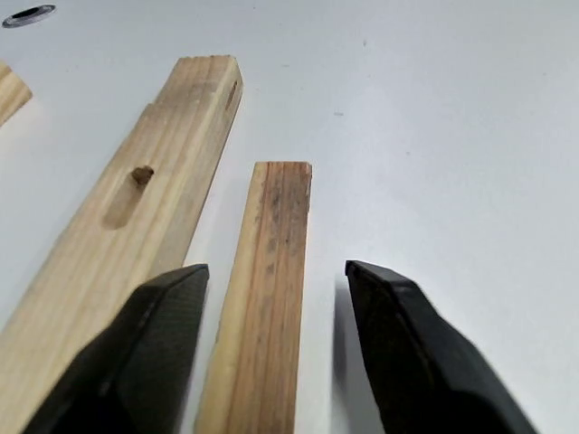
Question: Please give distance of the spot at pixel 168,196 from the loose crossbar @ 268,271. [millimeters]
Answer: ~52 millimeters.

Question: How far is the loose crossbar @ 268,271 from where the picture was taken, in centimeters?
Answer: ~9.6 centimeters.

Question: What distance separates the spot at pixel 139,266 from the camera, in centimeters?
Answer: ~9.6 centimeters.

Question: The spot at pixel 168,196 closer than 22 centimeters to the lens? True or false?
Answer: True.

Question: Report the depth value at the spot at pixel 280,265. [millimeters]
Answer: ~97 millimeters.

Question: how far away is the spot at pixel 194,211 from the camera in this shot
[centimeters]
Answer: ~12.4 centimeters.

